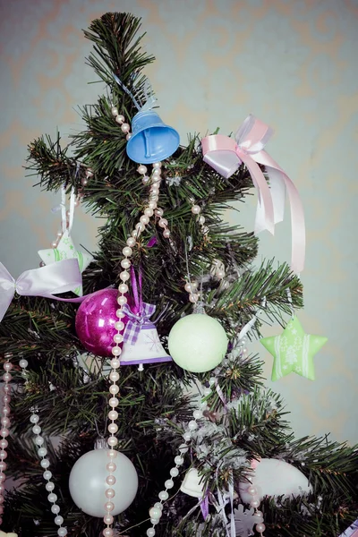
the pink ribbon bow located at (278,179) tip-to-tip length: 143 mm.
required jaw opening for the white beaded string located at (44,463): 8 mm.
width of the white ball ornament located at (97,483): 60 mm.
